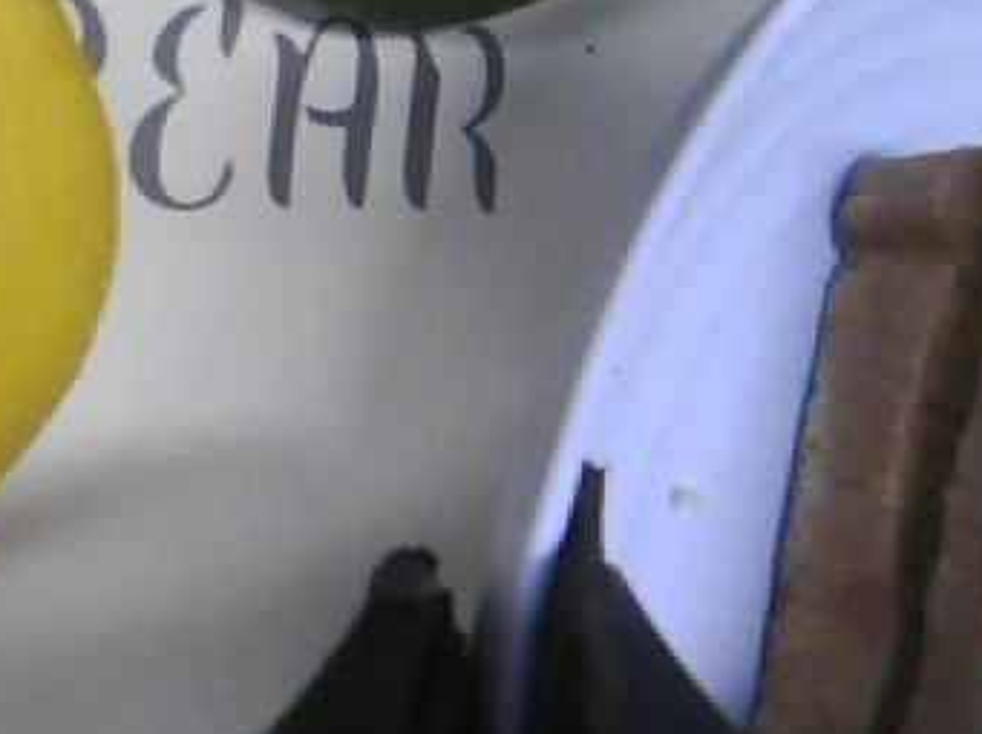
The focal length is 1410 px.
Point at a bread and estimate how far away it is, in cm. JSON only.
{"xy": [925, 223], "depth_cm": 17.8}
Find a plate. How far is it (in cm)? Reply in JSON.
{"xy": [370, 266], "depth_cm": 20.0}
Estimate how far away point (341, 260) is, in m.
0.197
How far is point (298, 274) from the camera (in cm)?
19.3
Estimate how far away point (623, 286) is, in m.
0.123
